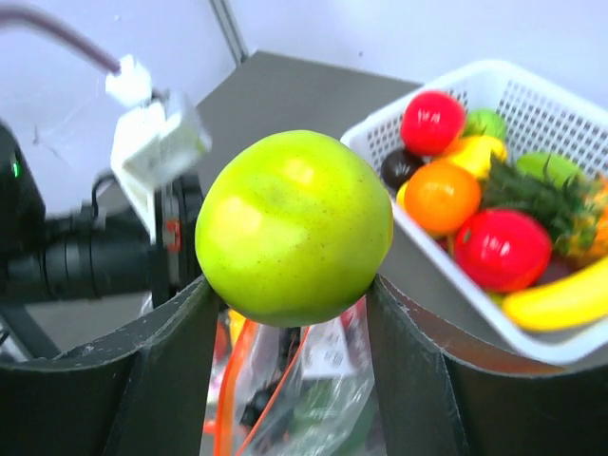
Looking at pixel (429, 440) and the green fruit at (294, 223), what sits nearer the lens is pixel (429, 440).
Of the two, pixel (267, 96) and pixel (421, 237), the farther is pixel (267, 96).
Pixel (142, 182) is at a depth of 19.5 cm.
The depth of pixel (104, 122) is 73.6 cm.
